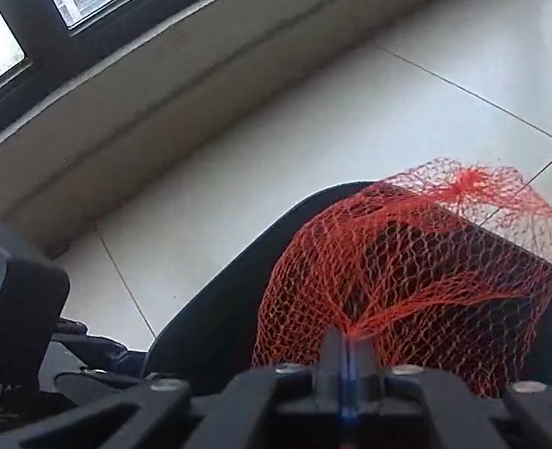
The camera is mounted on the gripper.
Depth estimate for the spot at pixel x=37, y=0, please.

750 millimetres

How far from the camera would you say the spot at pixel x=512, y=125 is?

758 millimetres

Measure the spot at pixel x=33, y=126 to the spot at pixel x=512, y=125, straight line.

718 millimetres

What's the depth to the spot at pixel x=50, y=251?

919 millimetres

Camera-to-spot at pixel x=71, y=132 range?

856 millimetres

